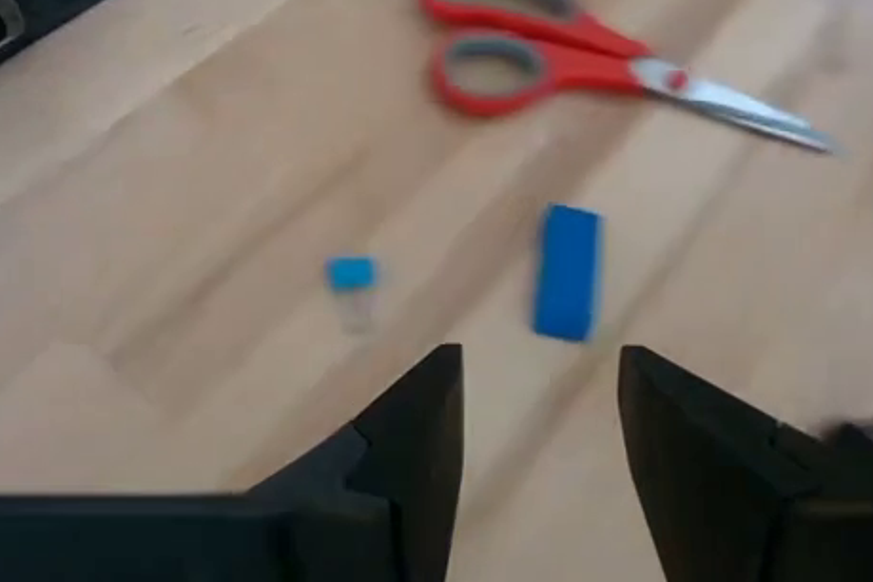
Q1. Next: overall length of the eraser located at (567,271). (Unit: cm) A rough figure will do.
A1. 5 centimeters

